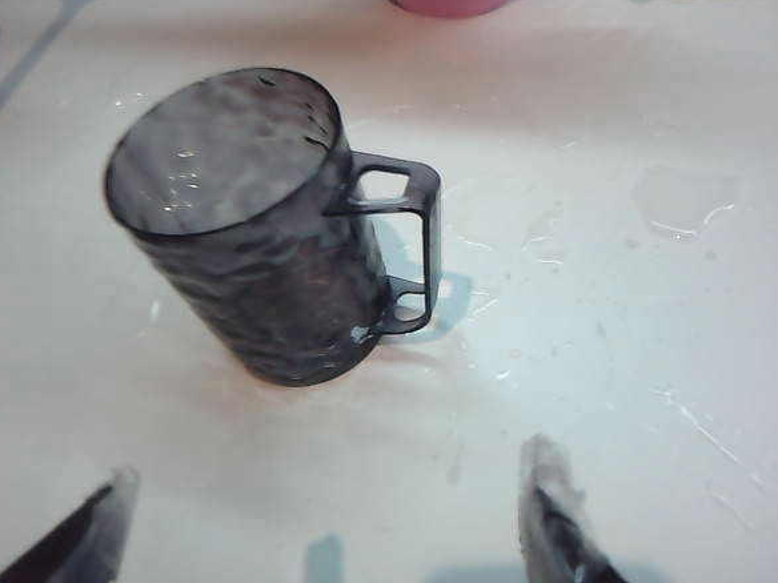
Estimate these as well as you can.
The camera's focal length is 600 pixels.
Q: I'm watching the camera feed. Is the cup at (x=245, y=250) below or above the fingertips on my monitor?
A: Above.
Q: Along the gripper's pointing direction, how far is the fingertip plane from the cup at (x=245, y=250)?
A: 86 millimetres.
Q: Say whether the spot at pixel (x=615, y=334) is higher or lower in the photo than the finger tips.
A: Higher.
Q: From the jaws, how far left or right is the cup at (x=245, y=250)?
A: 31 millimetres to the left.
